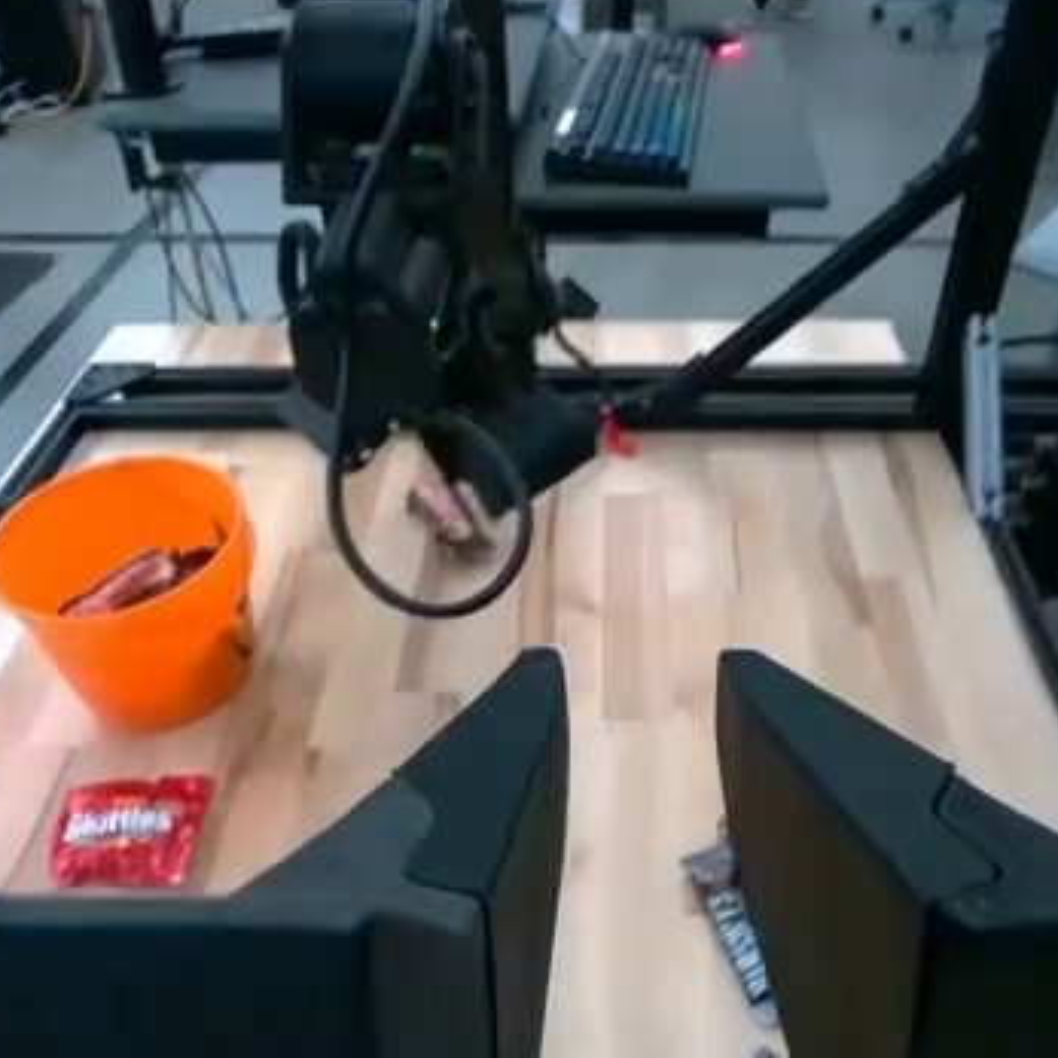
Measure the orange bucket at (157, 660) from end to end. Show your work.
True span ≈ 17.2 cm
Edge pixels: (59, 478), (241, 688)
Apparent span = √((241 − 59)² + (688 − 478)²) = 278 px
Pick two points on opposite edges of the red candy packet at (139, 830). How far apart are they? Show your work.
True span ≈ 7.8 cm
Edge pixels: (56, 830), (199, 830)
Apparent span = 199 − 56 = 143 px
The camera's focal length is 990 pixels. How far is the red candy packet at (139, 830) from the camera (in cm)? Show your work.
Depth = focal length × true span / apparent span = 990 × 7.8 / 143 = 54.0 cm
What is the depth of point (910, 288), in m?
2.75
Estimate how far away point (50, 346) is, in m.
2.68
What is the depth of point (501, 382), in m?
0.50
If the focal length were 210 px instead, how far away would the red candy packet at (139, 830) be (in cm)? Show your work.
Depth = focal length × true span / apparent span = 210 × 7.8 / 143 = 11.5 cm
